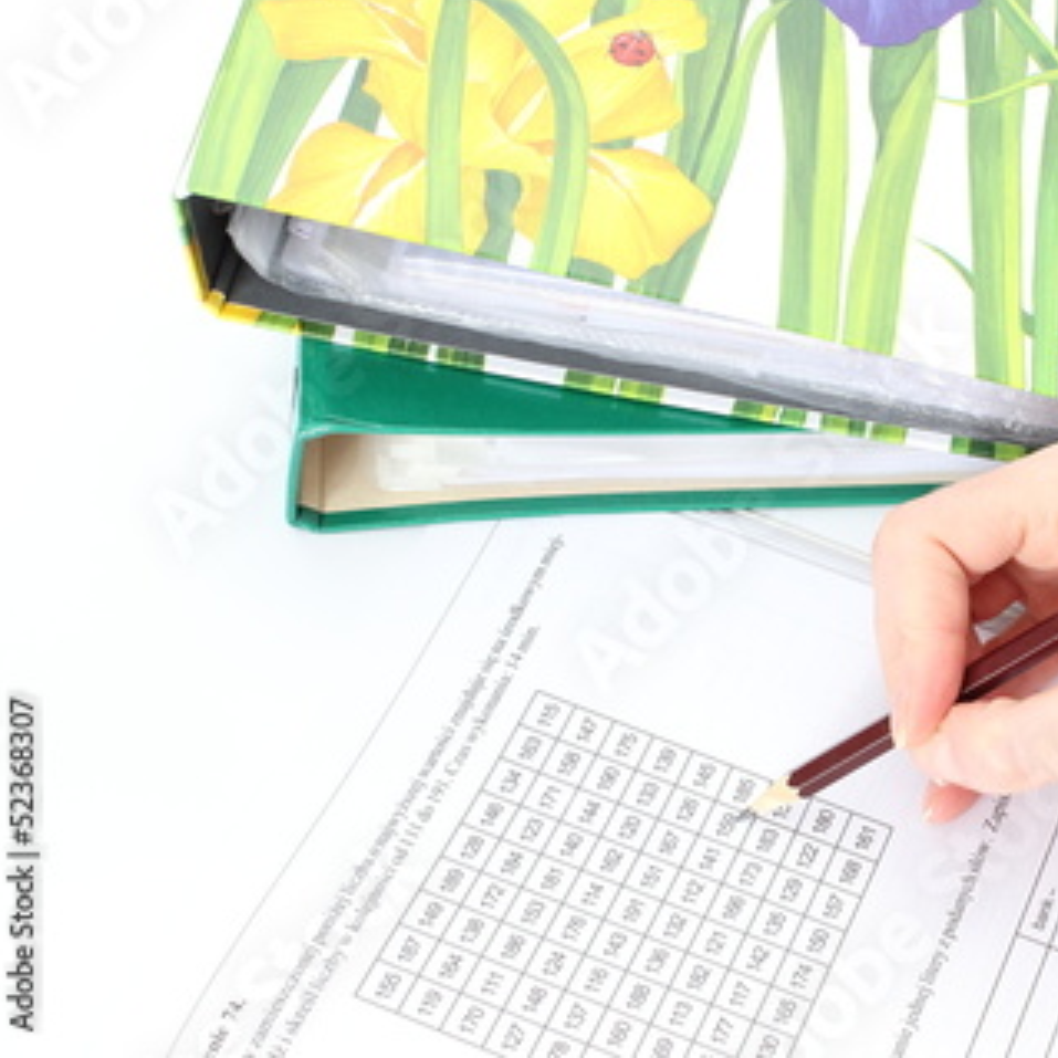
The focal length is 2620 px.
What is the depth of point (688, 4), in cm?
65.7
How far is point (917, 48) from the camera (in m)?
0.667
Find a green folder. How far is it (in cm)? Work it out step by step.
Position in the image: (555, 452)
Edge pixels: (296, 432), (986, 465)
Apparent size = √((986 − 296)² + (465 − 432)²) = 691 px
Real size ≈ 17.5 cm
Distance from the camera = focal length × real size / apparent size = 2620 × 17.5 / 691 = 66.4 cm
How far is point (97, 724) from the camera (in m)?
0.633
